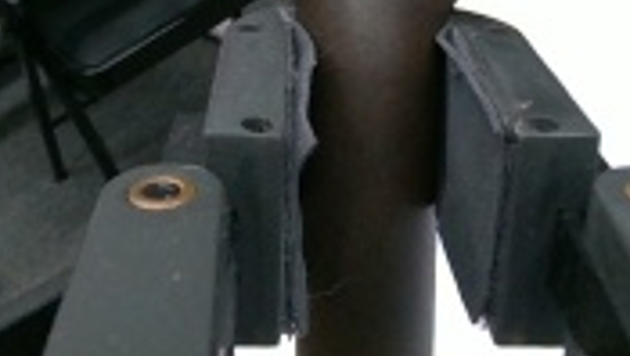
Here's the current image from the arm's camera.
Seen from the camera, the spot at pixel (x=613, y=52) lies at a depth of 43.1 cm.
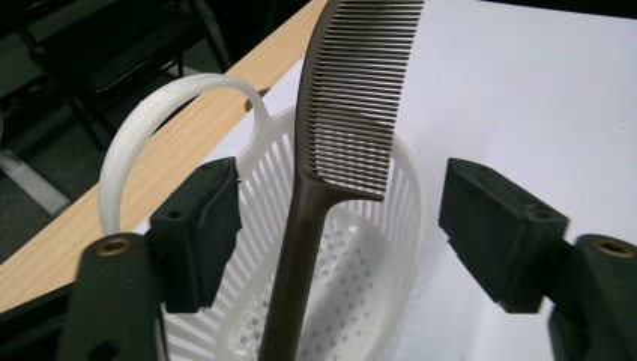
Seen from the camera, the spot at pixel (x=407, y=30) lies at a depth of 9.5 cm.
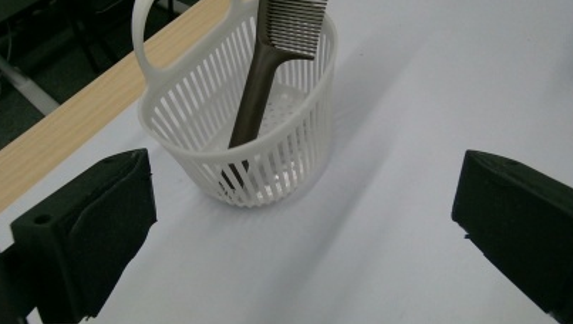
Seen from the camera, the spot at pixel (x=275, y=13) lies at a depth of 20.6 cm.
